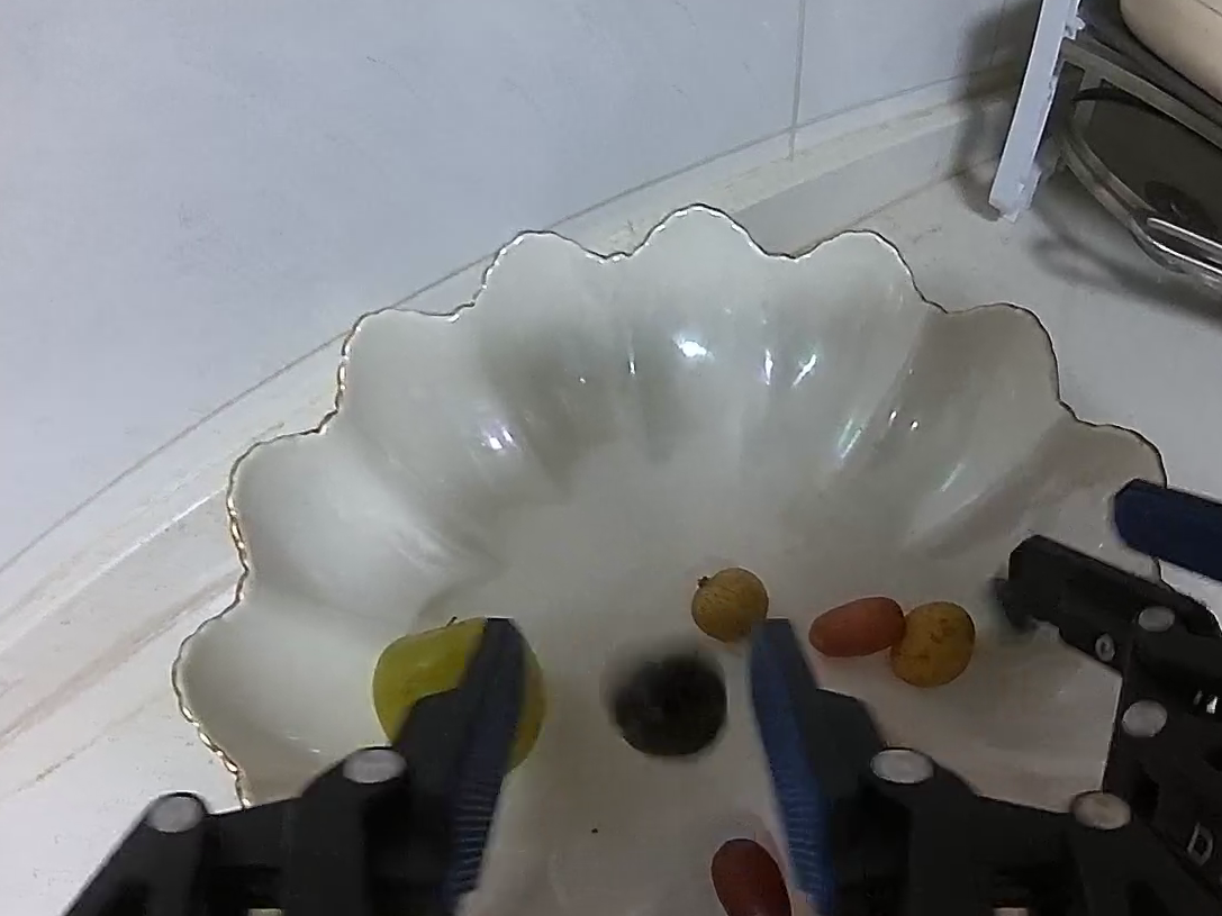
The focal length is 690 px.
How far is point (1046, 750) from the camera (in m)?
0.168
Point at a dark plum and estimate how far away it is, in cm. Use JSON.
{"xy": [670, 707], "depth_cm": 20.5}
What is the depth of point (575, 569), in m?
0.233
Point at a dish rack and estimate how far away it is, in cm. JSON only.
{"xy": [1031, 114], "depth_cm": 27.8}
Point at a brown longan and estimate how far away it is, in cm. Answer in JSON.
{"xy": [730, 604], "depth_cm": 20.4}
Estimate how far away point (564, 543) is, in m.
0.239
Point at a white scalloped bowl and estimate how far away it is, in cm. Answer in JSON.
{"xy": [645, 396], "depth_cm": 25.4}
